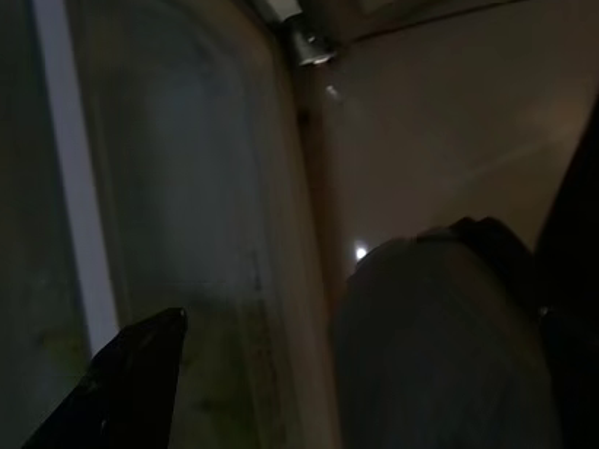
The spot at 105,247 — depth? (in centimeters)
22.1 centimeters
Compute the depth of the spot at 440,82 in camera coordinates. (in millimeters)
509 millimeters
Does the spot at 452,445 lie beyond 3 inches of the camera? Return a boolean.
true
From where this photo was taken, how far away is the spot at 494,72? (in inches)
19.6 inches
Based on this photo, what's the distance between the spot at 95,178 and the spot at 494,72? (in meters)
0.379 meters
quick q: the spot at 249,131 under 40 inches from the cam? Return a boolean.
true
